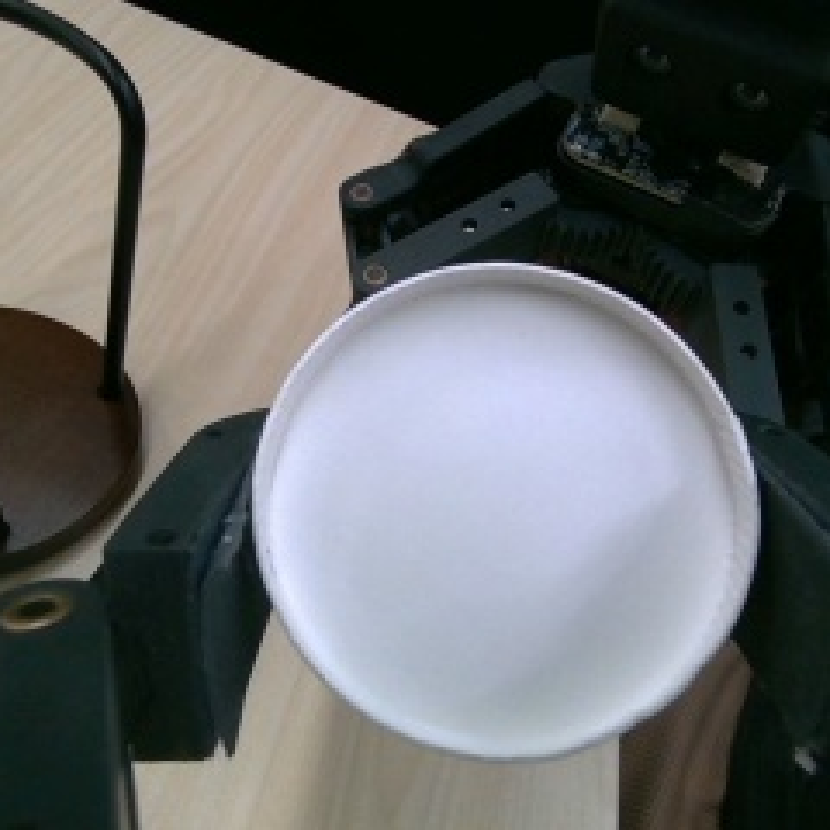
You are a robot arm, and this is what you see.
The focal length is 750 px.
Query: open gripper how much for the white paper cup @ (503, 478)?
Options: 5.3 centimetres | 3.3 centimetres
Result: 5.3 centimetres
